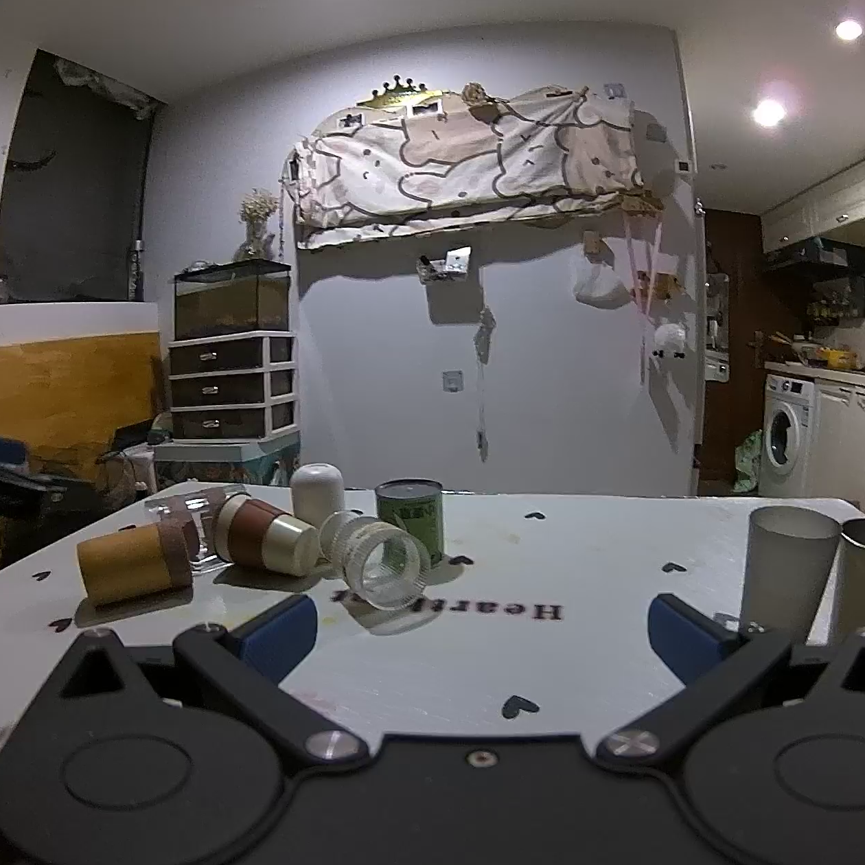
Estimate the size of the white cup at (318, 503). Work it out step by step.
Actual span ~ 7.2 cm
Opposite edges: (315, 463), (321, 528)
Span in the image = sqrt((321 - 315)**2 + (528 - 463)**2) = 65 px
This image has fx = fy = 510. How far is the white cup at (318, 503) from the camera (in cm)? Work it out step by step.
Distance = focal length * actual span / span in the image = 510 * 7.2 / 65 = 56.5 cm
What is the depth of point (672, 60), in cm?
104.5
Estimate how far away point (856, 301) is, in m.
2.366
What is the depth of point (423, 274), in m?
1.272
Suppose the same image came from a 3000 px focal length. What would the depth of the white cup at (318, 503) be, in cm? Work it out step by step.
Distance = focal length * actual span / span in the image = 3000 * 7.2 / 65 = 332.3 cm
